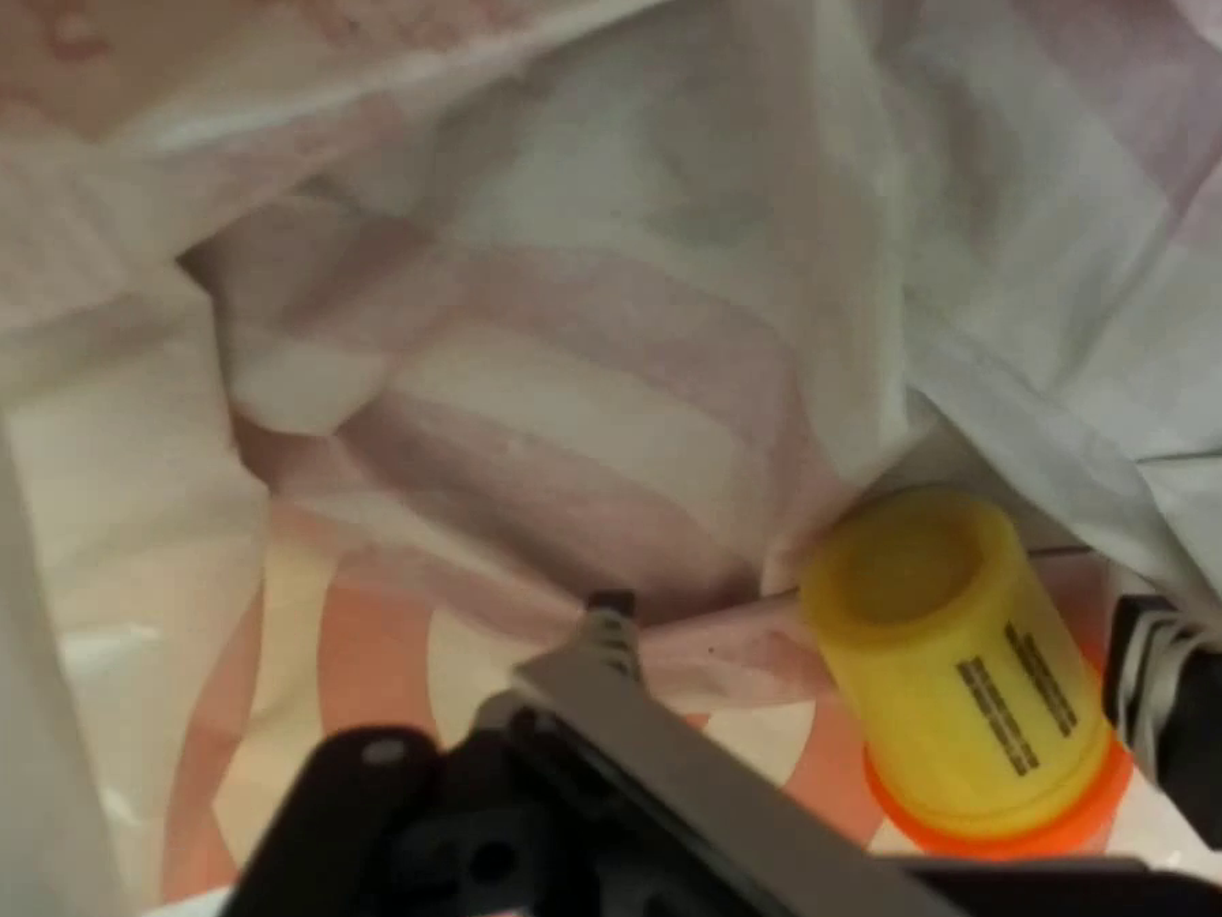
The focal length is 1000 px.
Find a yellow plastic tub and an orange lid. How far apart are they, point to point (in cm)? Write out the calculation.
Yellow plastic tub: pixel (952, 669), depth: about 16.2 cm
Orange lid: pixel (1086, 801), depth: about 17.3 cm
Gap across the image: about 3.6 cm
Depth gap = 17.3 - 16.2 = 1.1 cm
Distance = sqrt(gap across the image^2 + depth gap^2) = sqrt(3.6^2 + 1.1^2) = 3.8 cm
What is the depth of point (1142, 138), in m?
0.127
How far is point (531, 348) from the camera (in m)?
0.158
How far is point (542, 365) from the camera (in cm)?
16.1
